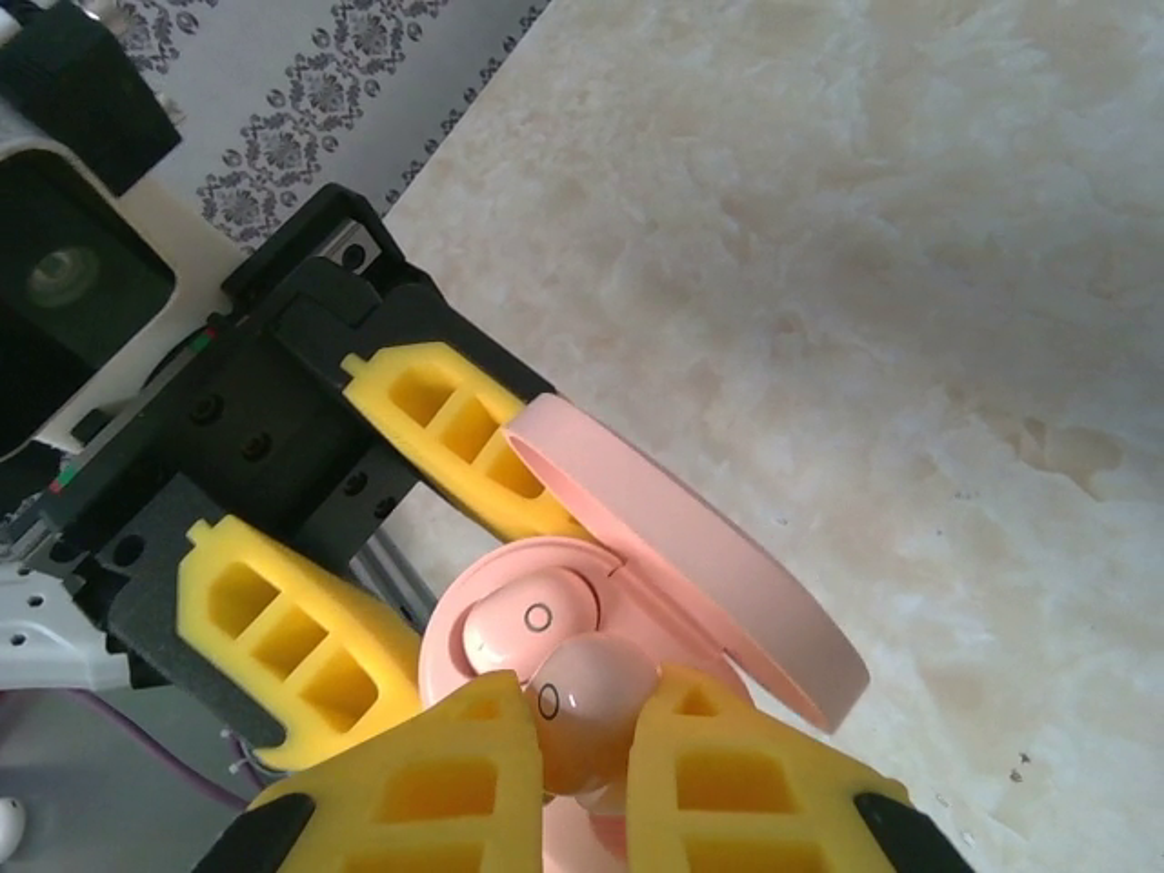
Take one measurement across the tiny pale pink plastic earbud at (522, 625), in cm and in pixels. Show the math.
Real span ≈ 2.2 cm
Edge pixels: (470, 665), (584, 580)
Span in the image = √((584 - 470)² + (665 - 580)²) = 142 px
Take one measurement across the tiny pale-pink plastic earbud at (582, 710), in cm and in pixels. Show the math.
Real span ≈ 1.8 cm
Edge pixels: (554, 791), (609, 635)
Span in the image = √((609 - 554)² + (791 - 635)²) = 165 px
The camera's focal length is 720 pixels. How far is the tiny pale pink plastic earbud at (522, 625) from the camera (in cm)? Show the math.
Depth = focal length × real span / span in the image = 720 × 2.2 / 142 = 11.2 cm
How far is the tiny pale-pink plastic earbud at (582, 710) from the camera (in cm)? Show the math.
Depth = focal length × real span / span in the image = 720 × 1.8 / 165 = 7.9 cm
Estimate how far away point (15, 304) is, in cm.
9.1
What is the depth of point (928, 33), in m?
0.411
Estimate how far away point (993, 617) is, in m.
0.306
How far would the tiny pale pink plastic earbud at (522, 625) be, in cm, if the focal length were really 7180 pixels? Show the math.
Depth = focal length × real span / span in the image = 7180 × 2.2 / 142 = 111.2 cm
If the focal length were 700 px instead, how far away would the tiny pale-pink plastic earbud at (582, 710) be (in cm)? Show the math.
Depth = focal length × real span / span in the image = 700 × 1.8 / 165 = 7.6 cm
